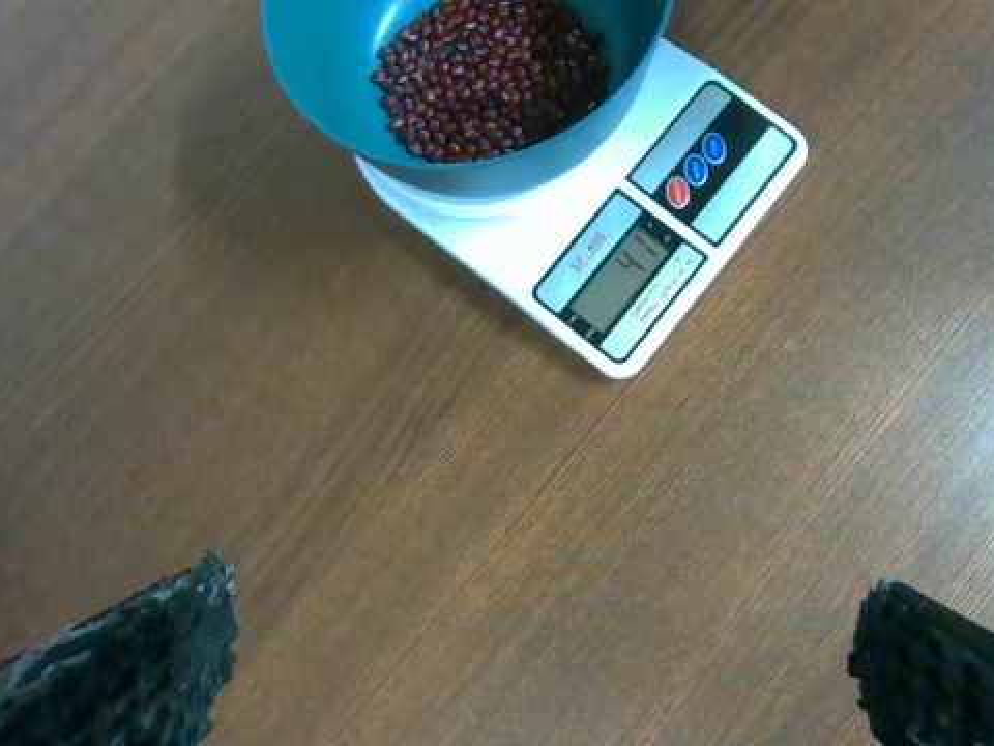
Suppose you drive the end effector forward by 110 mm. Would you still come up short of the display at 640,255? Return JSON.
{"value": true}
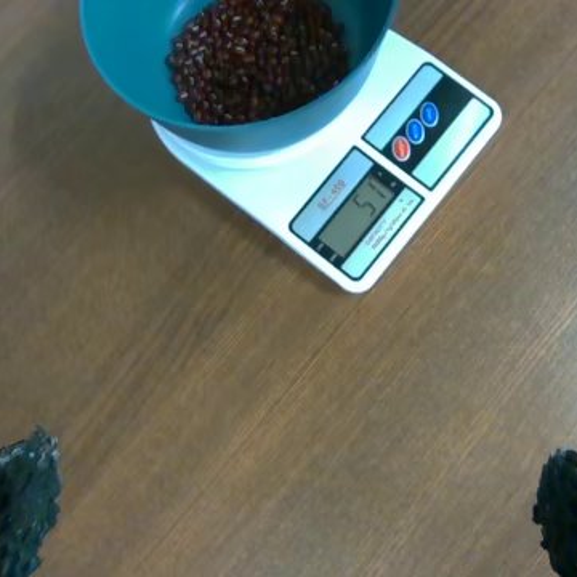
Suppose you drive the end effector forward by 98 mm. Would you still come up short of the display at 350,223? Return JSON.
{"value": true}
